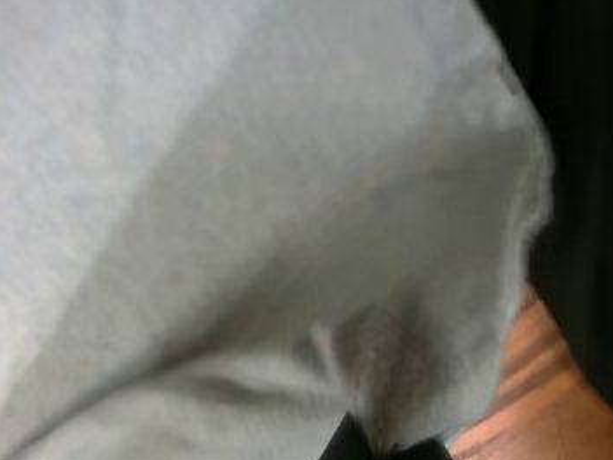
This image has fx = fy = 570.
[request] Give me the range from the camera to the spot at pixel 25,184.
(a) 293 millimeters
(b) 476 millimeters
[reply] (a) 293 millimeters
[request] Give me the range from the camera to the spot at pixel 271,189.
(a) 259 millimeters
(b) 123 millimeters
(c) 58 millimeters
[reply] (a) 259 millimeters
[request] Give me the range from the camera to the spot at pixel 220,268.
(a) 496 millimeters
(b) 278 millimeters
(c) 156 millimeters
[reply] (b) 278 millimeters
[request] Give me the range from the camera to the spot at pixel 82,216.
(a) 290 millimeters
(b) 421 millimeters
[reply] (a) 290 millimeters
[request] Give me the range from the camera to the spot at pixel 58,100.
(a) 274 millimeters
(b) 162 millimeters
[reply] (a) 274 millimeters
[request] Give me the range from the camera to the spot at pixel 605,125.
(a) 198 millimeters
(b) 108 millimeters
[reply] (a) 198 millimeters
